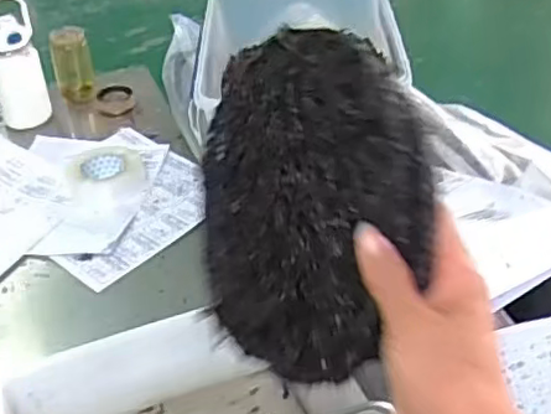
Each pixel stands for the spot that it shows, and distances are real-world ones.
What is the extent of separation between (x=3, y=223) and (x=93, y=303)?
0.27m

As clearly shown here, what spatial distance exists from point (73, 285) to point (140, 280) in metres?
0.10

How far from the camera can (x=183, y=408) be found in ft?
2.93

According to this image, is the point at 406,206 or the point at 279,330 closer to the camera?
the point at 406,206

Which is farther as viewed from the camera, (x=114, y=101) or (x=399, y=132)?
(x=114, y=101)

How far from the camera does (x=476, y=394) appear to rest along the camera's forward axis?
0.33 metres

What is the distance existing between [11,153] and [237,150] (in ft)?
3.03

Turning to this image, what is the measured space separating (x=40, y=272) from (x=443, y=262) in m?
0.86

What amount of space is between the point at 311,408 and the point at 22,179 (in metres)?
0.69

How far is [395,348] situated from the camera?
1.164ft

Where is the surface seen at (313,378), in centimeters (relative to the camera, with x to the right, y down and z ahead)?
(2.2, 10.0, 43.2)

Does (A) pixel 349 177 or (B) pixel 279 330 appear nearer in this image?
(A) pixel 349 177

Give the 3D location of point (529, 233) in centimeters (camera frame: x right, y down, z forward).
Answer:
(29.5, 3.1, 86.4)

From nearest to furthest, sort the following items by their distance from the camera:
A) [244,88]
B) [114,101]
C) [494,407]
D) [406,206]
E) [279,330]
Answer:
[494,407]
[406,206]
[279,330]
[244,88]
[114,101]

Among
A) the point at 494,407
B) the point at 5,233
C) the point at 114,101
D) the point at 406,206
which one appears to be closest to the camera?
the point at 494,407

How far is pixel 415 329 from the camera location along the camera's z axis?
354 millimetres

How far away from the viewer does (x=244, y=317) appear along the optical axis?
475 mm

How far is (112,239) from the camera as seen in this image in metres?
1.17

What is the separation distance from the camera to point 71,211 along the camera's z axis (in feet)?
4.10

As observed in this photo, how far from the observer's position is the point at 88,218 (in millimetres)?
1235

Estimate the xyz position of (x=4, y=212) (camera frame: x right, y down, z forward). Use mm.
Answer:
(-452, 9, 1236)

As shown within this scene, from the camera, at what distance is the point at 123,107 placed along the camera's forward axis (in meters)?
1.50

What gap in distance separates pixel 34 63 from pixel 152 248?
51.5 cm
